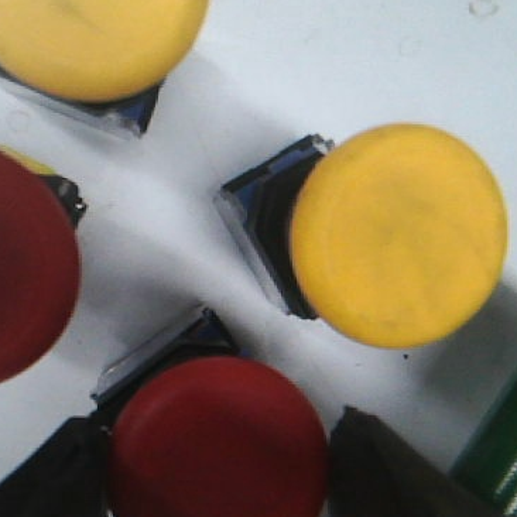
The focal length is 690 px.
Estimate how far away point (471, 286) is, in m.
0.121
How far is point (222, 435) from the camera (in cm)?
11.4
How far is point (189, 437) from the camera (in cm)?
11.4
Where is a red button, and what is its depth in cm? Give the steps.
Location: (218, 465)
Endpoints: (108, 469), (327, 469)
Size in pixels = 327 − 108 = 219 px
Real size ≈ 3.6 cm
Depth = focal length × real size ÷ size in pixels = 690 × 3.6 ÷ 219 = 11.3 cm
